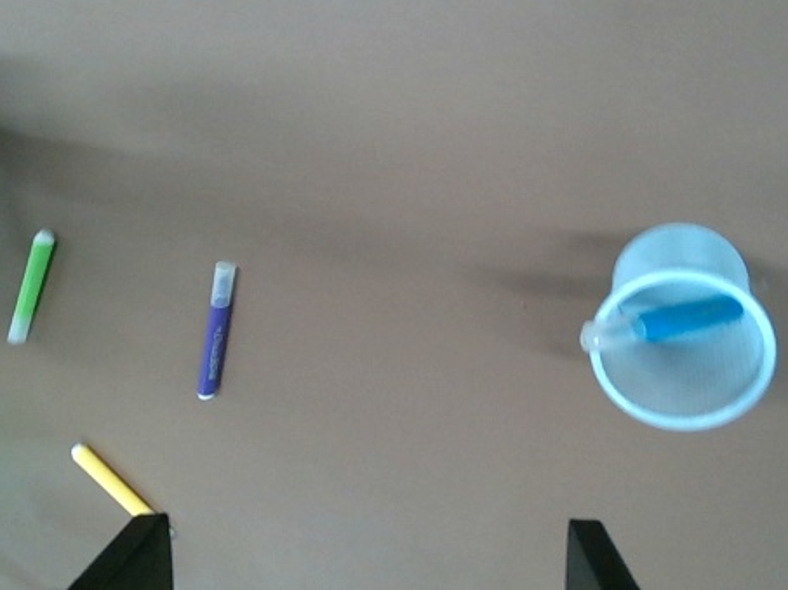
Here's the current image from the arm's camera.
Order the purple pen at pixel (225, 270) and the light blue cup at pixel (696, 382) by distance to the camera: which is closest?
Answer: the light blue cup
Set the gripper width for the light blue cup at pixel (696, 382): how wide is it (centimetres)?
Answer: approximately 8.5 centimetres
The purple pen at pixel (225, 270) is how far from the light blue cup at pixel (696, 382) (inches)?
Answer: approximately 14.0 inches
